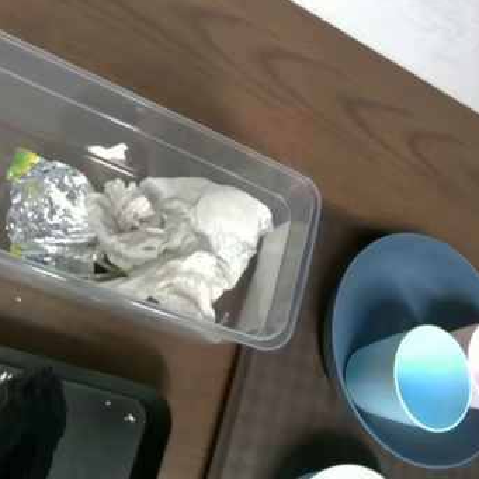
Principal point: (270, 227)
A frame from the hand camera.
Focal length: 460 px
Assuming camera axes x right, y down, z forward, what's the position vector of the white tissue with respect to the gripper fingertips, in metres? (-0.071, -0.034, 0.259)
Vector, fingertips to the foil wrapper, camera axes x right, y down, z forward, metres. (-0.158, -0.033, 0.228)
